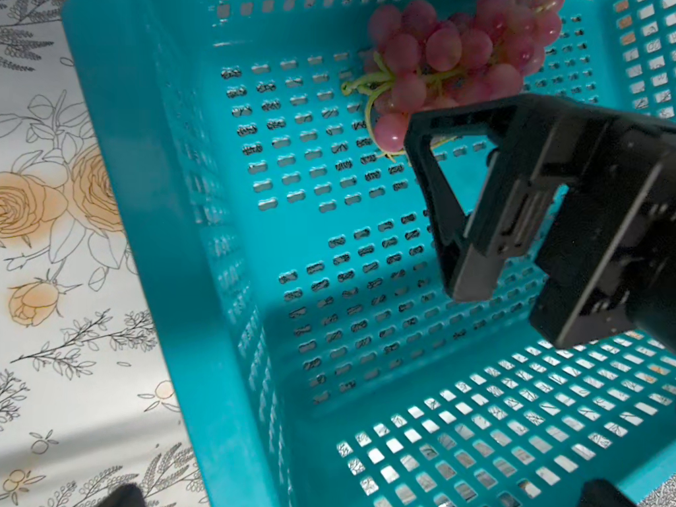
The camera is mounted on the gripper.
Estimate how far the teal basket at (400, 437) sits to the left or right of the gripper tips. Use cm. Right: 2 cm
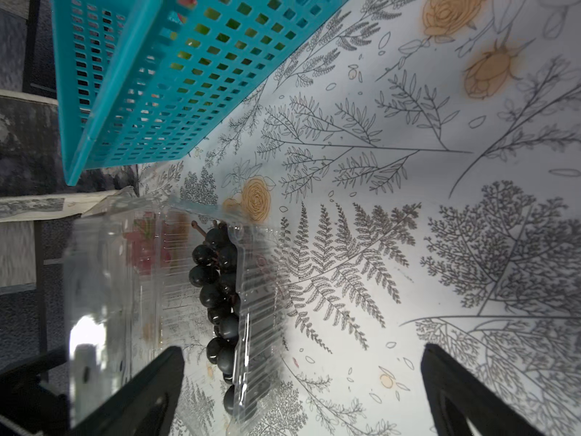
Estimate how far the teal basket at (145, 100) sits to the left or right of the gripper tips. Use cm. Left: 11 cm
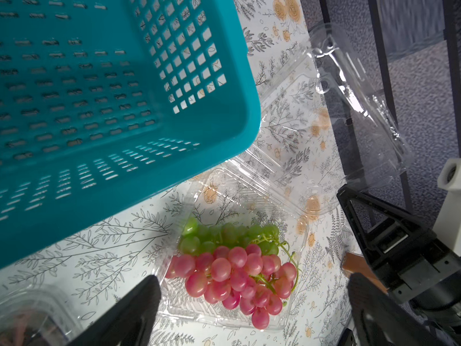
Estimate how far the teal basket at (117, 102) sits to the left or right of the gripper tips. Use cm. Left: 12 cm
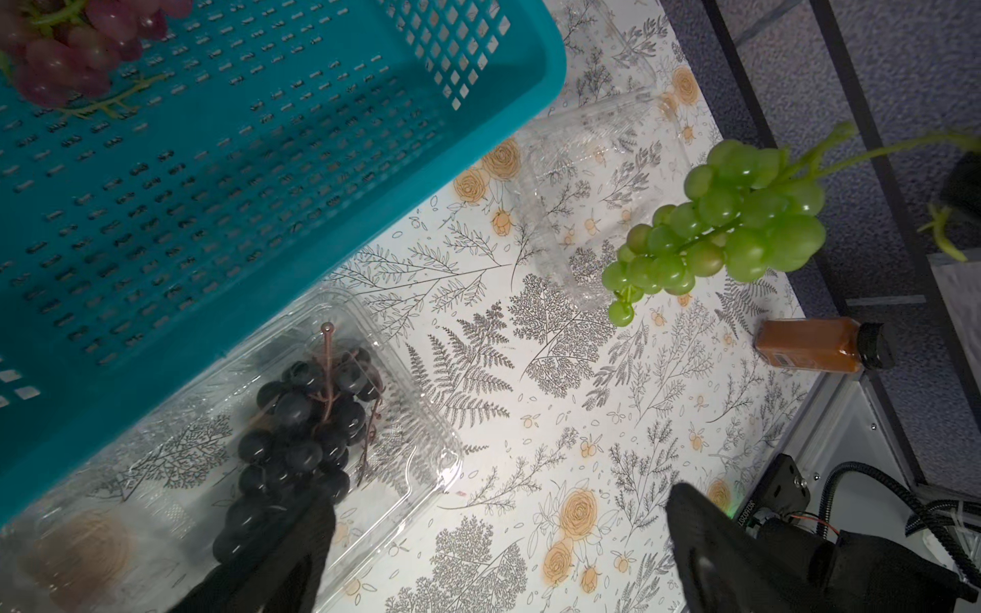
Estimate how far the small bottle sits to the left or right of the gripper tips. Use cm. Right: 34 cm
